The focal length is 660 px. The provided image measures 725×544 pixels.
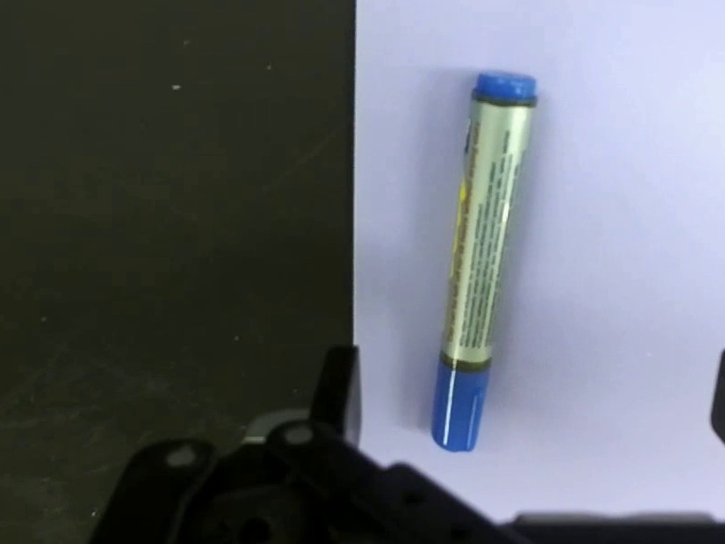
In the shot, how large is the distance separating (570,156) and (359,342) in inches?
3.73

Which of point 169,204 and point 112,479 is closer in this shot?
point 169,204

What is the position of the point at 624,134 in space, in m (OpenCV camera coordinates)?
(0.080, -0.042, 0.198)

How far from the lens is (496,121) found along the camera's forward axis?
0.589 feet

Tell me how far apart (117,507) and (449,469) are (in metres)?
0.177

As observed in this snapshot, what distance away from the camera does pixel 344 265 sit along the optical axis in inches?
8.81

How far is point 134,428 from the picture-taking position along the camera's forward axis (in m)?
0.256

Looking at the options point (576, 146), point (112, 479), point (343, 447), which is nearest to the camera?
point (343, 447)

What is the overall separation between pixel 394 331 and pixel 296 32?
10.1 centimetres

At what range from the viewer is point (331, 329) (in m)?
0.234

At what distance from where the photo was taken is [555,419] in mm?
242

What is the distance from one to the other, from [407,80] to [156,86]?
74 millimetres

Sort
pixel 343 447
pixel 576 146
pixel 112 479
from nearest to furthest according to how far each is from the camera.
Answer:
pixel 343 447, pixel 576 146, pixel 112 479

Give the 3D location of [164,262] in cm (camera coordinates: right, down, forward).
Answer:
(-6.5, -0.3, 22.6)

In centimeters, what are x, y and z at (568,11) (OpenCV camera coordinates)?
(5.8, -7.4, 18.6)

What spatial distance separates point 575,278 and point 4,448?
22.2 centimetres

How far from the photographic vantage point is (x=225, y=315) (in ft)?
0.766

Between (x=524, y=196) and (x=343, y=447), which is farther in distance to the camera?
(x=524, y=196)

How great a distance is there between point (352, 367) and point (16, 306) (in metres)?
0.149

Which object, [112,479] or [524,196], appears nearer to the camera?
[524,196]

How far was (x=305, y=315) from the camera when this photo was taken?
232 millimetres

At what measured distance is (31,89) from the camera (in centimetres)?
20.6

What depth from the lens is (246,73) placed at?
0.657 ft
